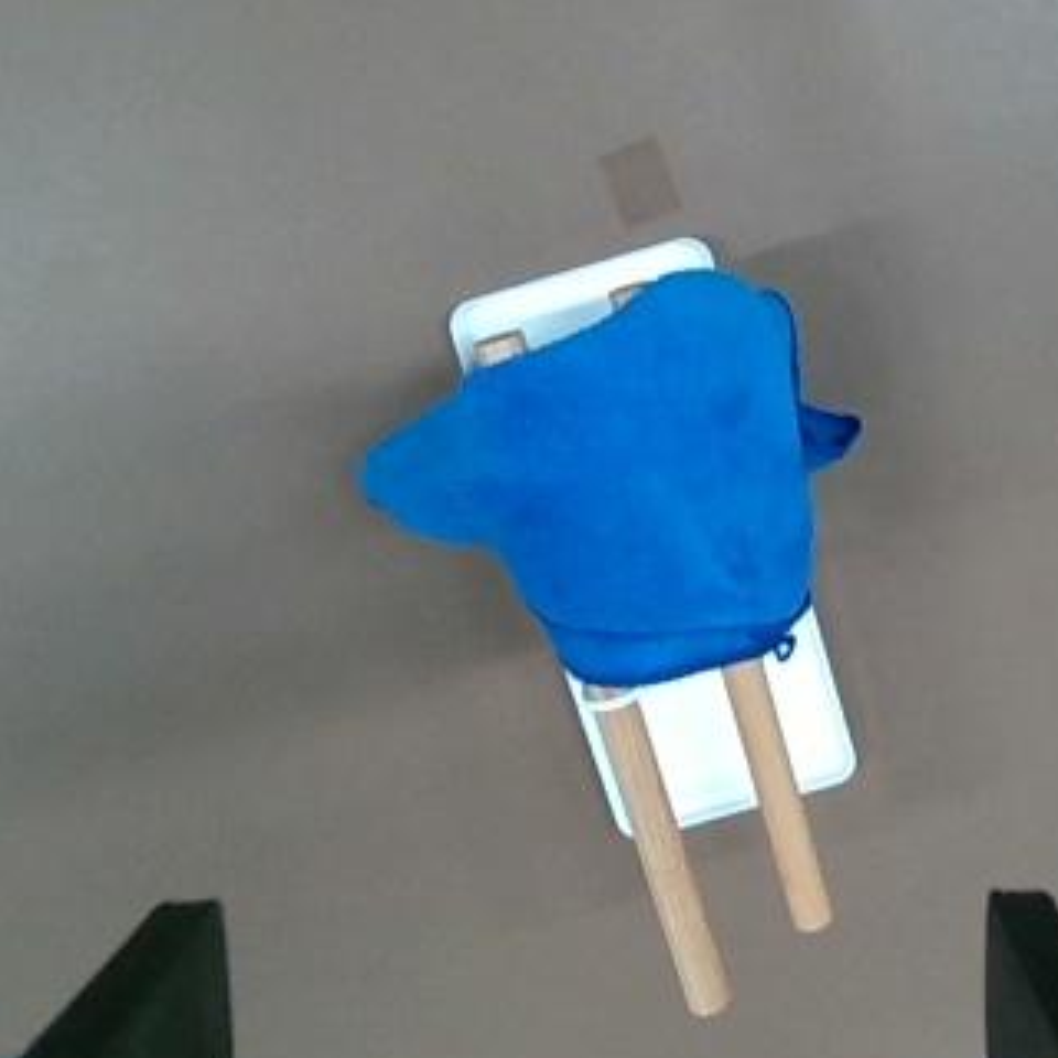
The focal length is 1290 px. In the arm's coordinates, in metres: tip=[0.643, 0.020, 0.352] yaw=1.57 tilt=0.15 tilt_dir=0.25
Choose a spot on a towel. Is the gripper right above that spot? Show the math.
Towel: pixel (629, 461)
Going straight down, the gripper lands at: (629, 473)
Offset right in the image ~ 0.000 m
Offset up in the image ~ 0.003 m
Image right, in the arm's axes = (cos(yaw), sin(yaw)) = (cos(1.57), sin(1.57)) = (0.001, 1.000)
Image up, in the arm's axes = (-sin(yaw), cos(yaw)) = (-1.000, 0.001)
Move = offset right * image right + offset up * image up = 0.000 * (0.001, 1.000) + 0.003 * (-1.000, 0.001) = (-0.003, 0.000) m
Goal = tip + move = (0.643, 0.020) + (-0.003, 0.000) = (0.640, 0.020) m
Distance to move = sqrt((-0.003)**2 + 0.000**2) = 0.003 m
Lined up (within 0.02 m)? 0.003 < 0.02, so yes
